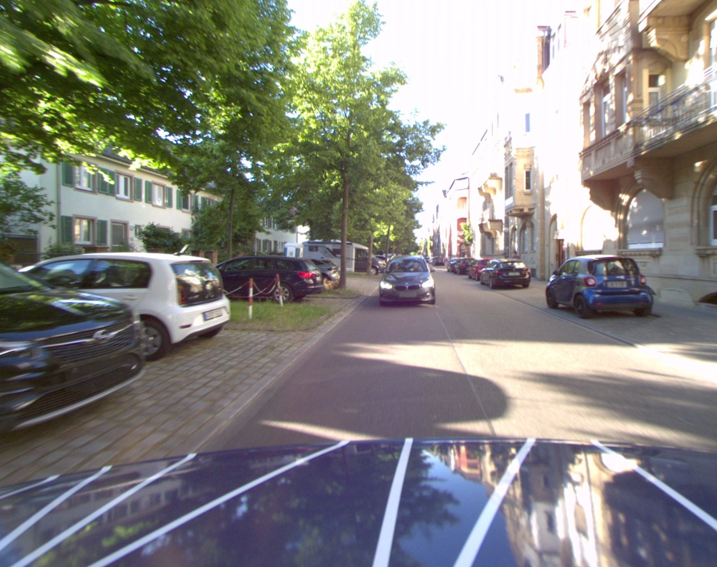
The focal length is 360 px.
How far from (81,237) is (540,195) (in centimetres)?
2431

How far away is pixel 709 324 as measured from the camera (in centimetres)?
724

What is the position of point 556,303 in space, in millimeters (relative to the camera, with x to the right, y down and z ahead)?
(5662, 569, 9580)

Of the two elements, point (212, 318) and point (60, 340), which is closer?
point (60, 340)

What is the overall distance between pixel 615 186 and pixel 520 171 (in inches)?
369

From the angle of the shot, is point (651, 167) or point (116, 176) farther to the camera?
point (116, 176)

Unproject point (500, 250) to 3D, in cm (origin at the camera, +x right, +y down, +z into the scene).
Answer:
(1251, -285, 2968)

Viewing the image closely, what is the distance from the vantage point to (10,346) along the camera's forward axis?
10.4ft

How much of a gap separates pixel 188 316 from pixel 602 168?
12.3 meters

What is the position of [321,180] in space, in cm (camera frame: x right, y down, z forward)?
(-133, -411, 1454)

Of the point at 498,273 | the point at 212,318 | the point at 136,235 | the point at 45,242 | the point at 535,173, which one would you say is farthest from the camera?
the point at 136,235

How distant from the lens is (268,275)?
11.8 metres

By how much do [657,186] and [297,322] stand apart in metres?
10.4

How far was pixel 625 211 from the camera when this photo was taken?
37.3ft

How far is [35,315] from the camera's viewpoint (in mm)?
3979

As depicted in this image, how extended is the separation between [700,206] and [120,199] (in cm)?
2597

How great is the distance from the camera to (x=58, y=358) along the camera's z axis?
3.36m

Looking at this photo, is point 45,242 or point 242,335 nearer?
point 242,335

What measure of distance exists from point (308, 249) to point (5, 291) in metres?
25.3

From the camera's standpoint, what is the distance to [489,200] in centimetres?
3241

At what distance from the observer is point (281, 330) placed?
8.09m

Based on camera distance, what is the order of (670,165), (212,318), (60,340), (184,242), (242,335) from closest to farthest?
(60,340) → (212,318) → (242,335) → (670,165) → (184,242)

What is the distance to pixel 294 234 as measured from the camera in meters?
51.1
